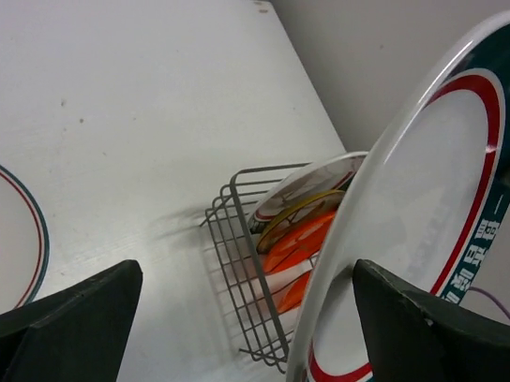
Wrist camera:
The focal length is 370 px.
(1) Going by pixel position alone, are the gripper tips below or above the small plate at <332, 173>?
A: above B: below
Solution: B: below
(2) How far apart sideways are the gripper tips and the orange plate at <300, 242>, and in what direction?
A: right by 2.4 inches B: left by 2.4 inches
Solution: A: right by 2.4 inches
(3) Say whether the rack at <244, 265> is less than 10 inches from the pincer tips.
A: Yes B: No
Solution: B: No
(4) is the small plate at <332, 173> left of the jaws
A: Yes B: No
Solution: B: No
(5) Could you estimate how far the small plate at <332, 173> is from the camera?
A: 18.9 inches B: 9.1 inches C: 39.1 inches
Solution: A: 18.9 inches
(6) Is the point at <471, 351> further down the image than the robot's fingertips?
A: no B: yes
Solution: B: yes
